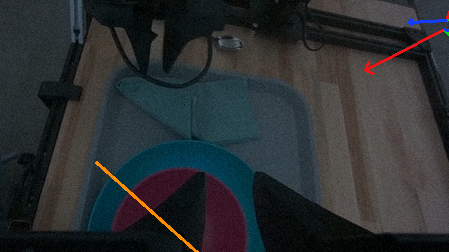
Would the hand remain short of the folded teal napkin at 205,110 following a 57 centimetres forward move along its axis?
no
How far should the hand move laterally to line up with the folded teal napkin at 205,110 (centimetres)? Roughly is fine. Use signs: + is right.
-1
